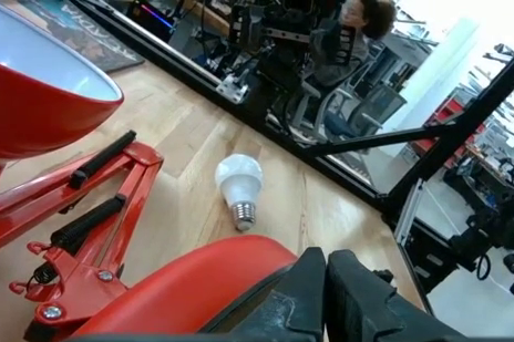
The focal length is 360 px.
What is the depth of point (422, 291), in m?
0.59
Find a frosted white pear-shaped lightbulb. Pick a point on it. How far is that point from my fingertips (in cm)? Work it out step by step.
Where the fingertips would meet: at (327, 265), depth ≈ 11.0 cm
Frosted white pear-shaped lightbulb: at (238, 172), depth ≈ 42.4 cm
Ahead = object depth − fingertip depth = 42.4 − 11.0 = 31.4 cm
Right of the fingertips ≈ -7.5 cm
Down from the fingertips ≈ -5.5 cm
Total distance = √(ahead² + right² + down²) = √(31.4² + (-7.5)² + (-5.5)²) = 32.7 cm
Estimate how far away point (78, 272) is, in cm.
18.5
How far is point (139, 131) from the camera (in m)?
0.44
